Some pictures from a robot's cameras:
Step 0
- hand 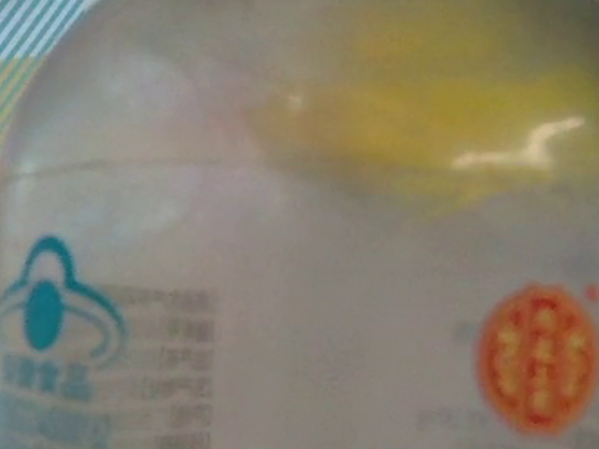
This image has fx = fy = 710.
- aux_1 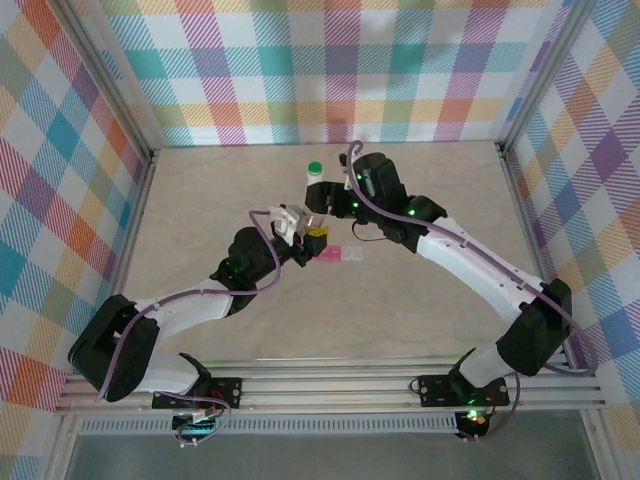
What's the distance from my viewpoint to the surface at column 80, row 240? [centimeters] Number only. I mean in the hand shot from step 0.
5.7
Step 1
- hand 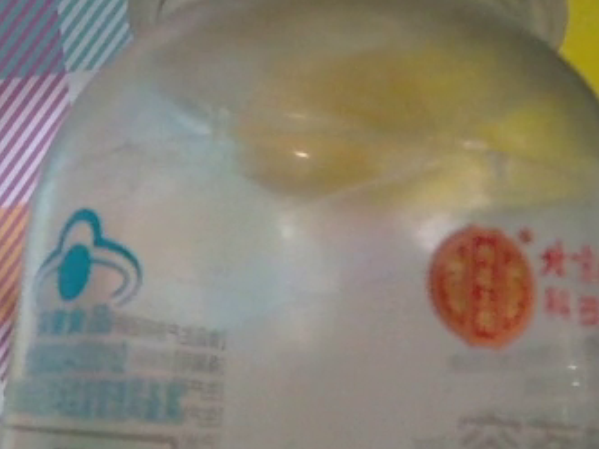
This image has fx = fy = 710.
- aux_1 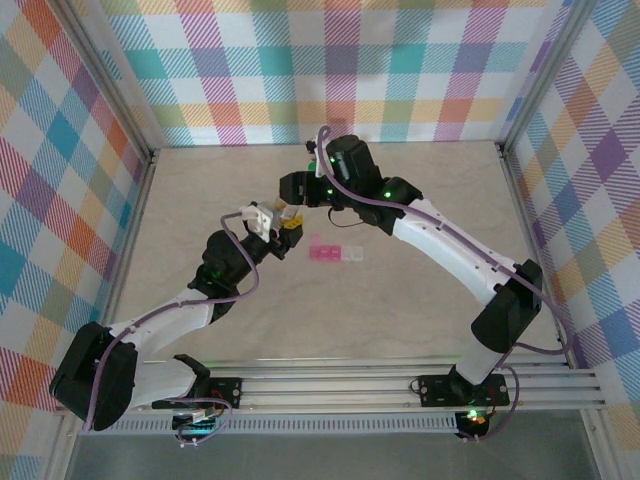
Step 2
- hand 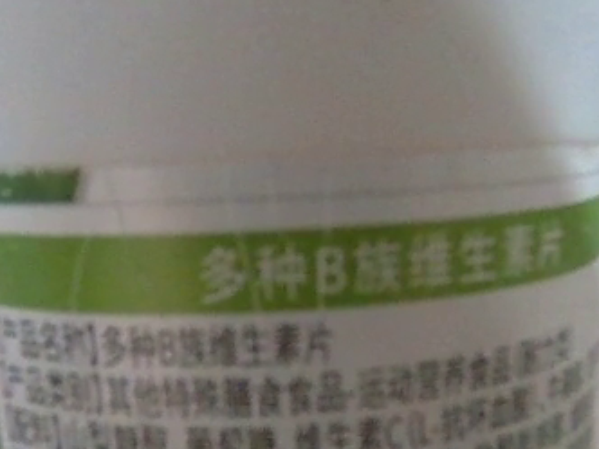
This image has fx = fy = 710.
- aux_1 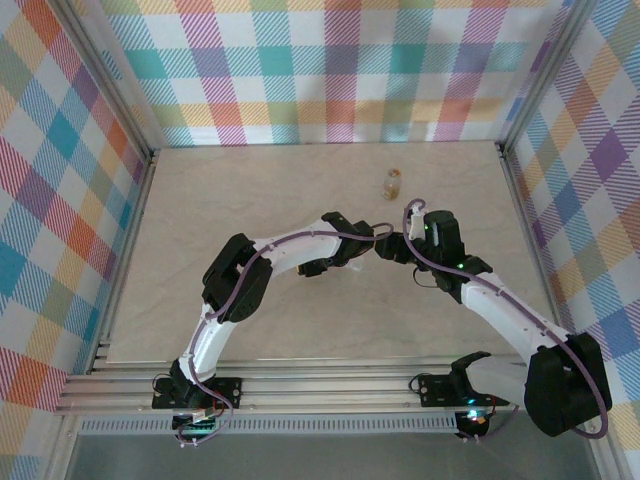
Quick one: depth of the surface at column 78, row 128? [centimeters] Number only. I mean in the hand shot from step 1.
6.3
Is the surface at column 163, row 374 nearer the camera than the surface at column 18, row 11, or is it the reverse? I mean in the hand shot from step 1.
surface at column 163, row 374
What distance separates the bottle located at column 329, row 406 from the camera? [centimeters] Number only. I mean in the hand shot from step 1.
4.7
